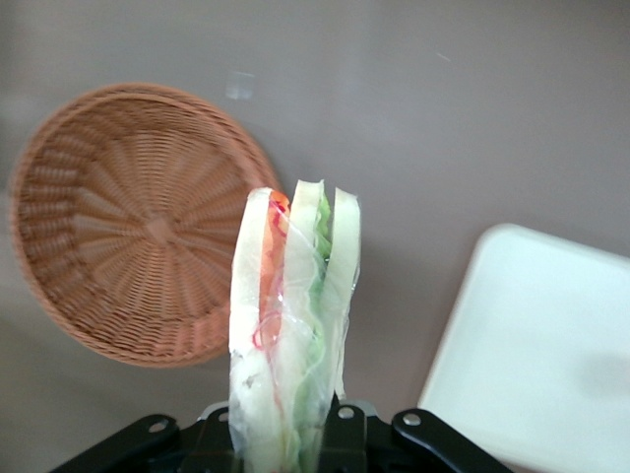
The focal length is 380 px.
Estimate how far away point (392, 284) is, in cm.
44.0
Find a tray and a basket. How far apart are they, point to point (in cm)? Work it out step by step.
Tray: at (532, 335), depth ≈ 43.7 cm
Basket: at (128, 227), depth ≈ 43.4 cm
Difference across the image ≈ 47.9 cm
Depth difference = 43.7 − 43.4 = 0.3 cm
Straight-line distance = √(difference across the image² + depth difference²) = √(47.9² + 0.3²) = 47.9 cm
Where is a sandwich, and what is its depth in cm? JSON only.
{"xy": [290, 325], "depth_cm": 12.2}
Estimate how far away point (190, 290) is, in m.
0.44
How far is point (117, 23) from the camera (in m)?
0.41
